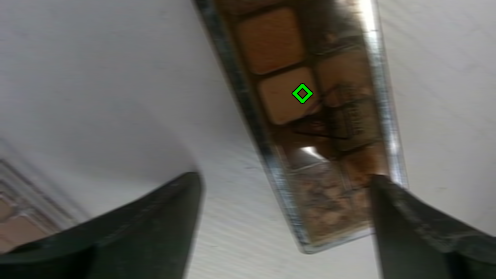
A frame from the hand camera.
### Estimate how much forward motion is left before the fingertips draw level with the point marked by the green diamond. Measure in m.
0.015 metres

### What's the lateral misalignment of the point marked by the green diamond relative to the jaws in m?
right 0.007 metres

